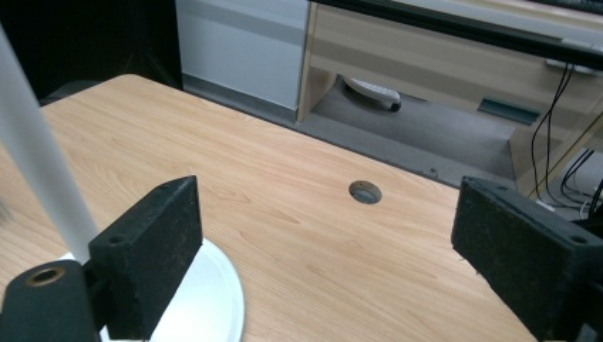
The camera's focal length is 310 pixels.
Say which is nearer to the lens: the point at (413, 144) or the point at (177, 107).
the point at (177, 107)

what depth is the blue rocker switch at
blue rocker switch not found

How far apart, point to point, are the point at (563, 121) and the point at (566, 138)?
approx. 3.2 inches

